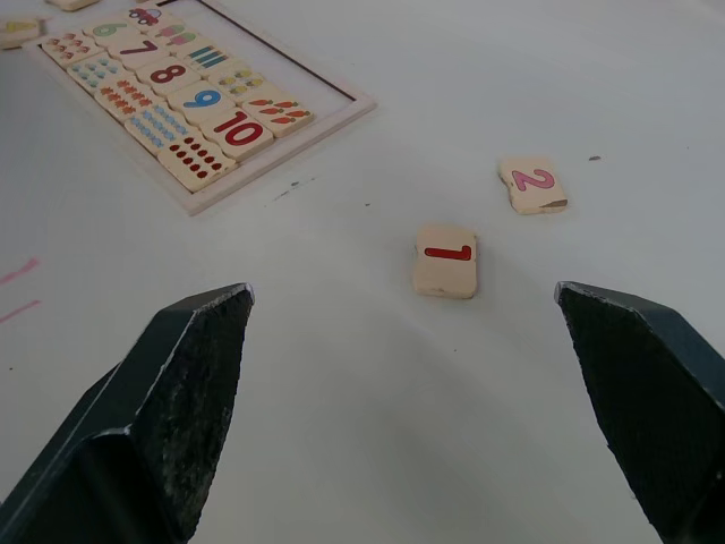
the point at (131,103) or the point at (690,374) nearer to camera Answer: point at (690,374)
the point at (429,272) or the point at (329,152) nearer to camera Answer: point at (429,272)
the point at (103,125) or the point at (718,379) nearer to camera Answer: point at (718,379)
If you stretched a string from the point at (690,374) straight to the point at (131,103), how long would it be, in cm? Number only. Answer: 28.3
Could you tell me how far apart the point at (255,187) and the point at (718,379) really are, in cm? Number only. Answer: 19.8
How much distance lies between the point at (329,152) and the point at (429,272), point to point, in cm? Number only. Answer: 9.2
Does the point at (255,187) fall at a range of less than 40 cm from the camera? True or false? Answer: true
